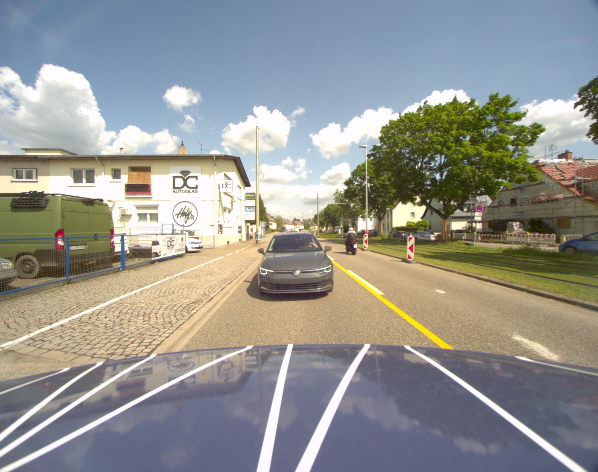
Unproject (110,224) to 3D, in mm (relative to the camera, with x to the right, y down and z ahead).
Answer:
(-7081, -422, 8224)

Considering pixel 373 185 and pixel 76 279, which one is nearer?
pixel 76 279

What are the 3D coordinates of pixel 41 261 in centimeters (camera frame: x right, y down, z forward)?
(-612, 60, 517)

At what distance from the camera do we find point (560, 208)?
2571 cm

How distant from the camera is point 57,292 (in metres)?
5.69

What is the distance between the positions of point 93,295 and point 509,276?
41.4ft

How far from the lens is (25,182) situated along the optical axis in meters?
17.0

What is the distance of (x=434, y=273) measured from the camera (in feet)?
28.1

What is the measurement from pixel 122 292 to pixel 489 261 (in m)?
15.6

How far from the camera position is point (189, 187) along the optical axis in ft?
57.1

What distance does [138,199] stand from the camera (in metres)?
17.3

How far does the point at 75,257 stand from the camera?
22.7 feet

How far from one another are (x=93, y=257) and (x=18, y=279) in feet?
6.27

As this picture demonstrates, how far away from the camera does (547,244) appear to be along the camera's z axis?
70.7 feet

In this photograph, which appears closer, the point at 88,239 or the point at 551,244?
the point at 88,239

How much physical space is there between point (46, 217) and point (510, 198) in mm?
43606

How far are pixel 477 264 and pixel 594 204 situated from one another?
23.9 metres

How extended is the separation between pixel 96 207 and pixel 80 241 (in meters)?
1.36

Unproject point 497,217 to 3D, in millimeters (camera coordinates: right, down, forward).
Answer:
(27996, -2594, 33399)

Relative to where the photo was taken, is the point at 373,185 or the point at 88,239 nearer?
the point at 88,239

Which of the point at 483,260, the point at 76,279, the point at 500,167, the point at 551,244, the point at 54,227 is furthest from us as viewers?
the point at 551,244

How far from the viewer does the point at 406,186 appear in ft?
83.6

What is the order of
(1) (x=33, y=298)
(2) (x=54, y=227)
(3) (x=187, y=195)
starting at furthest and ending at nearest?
(3) (x=187, y=195) → (2) (x=54, y=227) → (1) (x=33, y=298)
